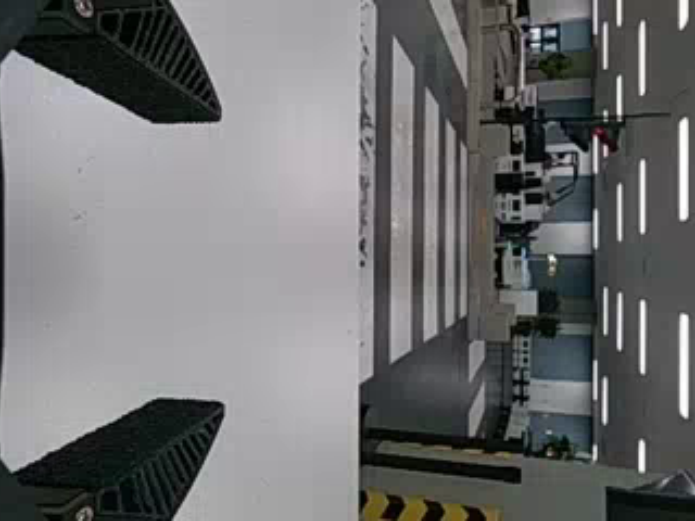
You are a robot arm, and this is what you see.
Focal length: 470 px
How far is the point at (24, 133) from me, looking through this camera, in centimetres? Approx. 23.4 cm.
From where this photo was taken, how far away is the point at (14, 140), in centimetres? Approx. 22.9 cm.
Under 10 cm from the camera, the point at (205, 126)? No.
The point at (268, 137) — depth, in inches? Approx. 16.5 in.
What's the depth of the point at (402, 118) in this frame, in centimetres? Approx. 341.1 cm.
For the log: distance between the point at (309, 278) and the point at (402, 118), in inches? Approx. 123.7 in.
